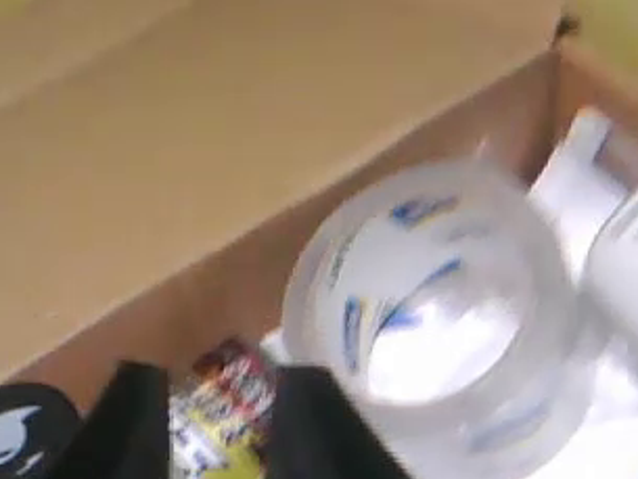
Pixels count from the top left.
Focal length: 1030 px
Where along the depth axis is the point at 183,218, counting from the camera?
Answer:
~0.401m.
I want to know how far the point at 500,394 is from the camera.
Answer:
~0.347m.
What distance separates the point at 327,80 from the camera?
Answer:
~0.456m.
The point at 99,348 — depth?
Answer:
~0.369m.
Depth reading at the point at 300,53?
Answer:
~0.486m.
